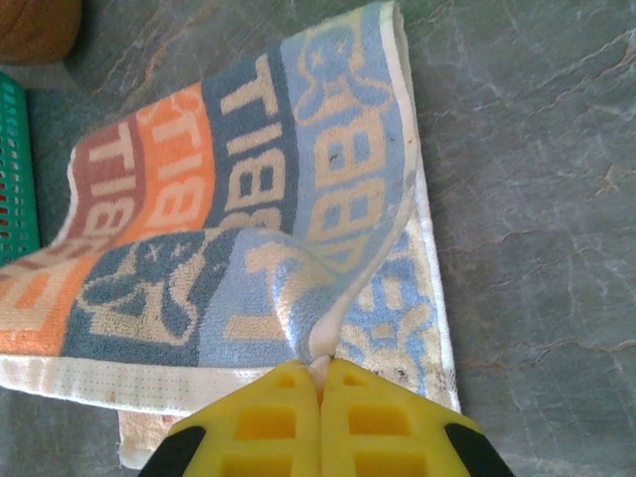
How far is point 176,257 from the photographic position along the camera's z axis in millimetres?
149

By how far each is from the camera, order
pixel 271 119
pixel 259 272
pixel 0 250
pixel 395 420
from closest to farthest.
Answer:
pixel 395 420, pixel 259 272, pixel 271 119, pixel 0 250

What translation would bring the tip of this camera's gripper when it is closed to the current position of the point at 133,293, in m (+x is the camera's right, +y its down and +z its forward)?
(-0.071, -0.013, 0.051)

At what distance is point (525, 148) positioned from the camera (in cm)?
17.7

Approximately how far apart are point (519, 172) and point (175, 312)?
0.159 m

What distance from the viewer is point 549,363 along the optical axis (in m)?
0.170

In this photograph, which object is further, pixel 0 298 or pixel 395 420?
pixel 0 298

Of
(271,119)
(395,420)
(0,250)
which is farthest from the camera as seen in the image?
(0,250)

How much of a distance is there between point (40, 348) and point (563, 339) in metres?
0.211

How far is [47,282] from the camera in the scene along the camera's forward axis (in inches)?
6.25

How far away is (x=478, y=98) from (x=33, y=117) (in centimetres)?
39.4

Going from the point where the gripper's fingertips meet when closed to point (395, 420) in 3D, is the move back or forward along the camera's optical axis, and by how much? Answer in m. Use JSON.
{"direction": "back", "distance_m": 0.022}

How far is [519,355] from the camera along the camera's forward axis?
6.91 inches

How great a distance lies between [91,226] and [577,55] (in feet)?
1.049

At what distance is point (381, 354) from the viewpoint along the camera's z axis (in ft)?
0.630

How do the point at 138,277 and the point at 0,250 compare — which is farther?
the point at 0,250

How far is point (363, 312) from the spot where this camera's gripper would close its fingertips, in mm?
105

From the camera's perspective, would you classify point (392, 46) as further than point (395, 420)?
Yes

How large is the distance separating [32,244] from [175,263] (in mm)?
273

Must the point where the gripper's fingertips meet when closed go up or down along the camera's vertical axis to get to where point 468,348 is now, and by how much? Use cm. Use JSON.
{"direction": "down", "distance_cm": 1.9}

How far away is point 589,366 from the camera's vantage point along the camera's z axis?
163 millimetres

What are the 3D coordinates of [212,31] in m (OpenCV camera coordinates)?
(-0.076, -0.141, 0.266)

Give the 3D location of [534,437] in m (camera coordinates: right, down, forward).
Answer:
(0.095, 0.090, 0.172)

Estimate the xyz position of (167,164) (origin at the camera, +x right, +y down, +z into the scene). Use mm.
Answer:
(-106, -49, 266)

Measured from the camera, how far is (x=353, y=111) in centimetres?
20.1

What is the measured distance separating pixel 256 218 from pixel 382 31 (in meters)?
0.117

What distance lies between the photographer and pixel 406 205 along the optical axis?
0.180 meters
